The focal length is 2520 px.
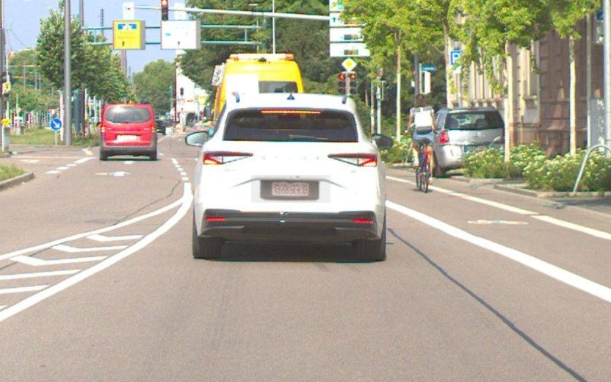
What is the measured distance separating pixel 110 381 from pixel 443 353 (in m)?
2.72

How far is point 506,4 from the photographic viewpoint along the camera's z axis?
53596mm

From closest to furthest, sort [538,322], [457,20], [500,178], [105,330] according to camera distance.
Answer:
1. [105,330]
2. [538,322]
3. [500,178]
4. [457,20]

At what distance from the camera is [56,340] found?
17.2 metres

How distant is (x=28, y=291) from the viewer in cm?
2187

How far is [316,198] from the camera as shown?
2268cm

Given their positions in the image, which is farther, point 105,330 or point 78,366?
point 105,330

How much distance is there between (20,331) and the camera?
17907mm

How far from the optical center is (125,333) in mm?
17811

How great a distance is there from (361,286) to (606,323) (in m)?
4.32

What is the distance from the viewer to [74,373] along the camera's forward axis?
15.0 meters

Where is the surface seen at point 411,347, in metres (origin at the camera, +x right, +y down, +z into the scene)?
(0.71, 1.04, 16.97)

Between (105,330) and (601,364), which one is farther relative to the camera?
(105,330)

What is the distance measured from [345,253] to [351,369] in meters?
7.48

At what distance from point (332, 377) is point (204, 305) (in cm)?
572

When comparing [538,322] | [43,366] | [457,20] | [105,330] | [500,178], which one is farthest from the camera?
[457,20]

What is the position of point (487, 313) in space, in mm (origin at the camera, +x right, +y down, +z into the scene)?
(1440, 960, 19957)

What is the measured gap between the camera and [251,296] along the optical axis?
21.6 m

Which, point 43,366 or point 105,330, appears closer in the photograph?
point 43,366

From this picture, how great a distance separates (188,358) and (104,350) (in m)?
0.78

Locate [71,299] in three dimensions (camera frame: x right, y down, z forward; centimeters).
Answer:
(-195, 90, 2099)

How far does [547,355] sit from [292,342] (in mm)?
1807

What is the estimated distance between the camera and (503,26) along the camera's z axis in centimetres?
5284
